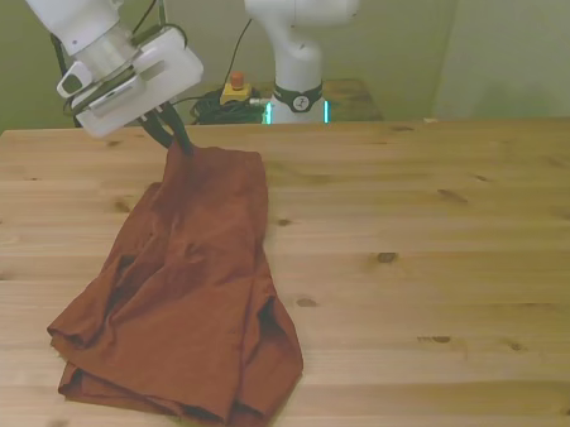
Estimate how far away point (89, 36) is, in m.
0.643
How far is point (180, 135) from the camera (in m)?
0.752
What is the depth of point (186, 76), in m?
0.687
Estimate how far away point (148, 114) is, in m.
0.738
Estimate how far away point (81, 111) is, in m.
0.730
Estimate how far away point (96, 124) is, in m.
0.743
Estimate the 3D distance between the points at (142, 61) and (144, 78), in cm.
2.8
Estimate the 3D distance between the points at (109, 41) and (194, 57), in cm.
11.8
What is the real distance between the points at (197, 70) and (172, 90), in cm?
4.7
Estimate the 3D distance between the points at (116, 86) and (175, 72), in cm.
8.9
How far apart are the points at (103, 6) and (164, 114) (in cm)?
17.1
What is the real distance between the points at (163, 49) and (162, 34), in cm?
2.2
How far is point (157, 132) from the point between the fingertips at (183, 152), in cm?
5.6
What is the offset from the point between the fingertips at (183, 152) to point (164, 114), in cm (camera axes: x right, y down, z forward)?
-2.4, -5.5, -4.8
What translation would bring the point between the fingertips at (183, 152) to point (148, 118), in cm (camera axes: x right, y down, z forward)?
-4.9, -5.0, -4.2
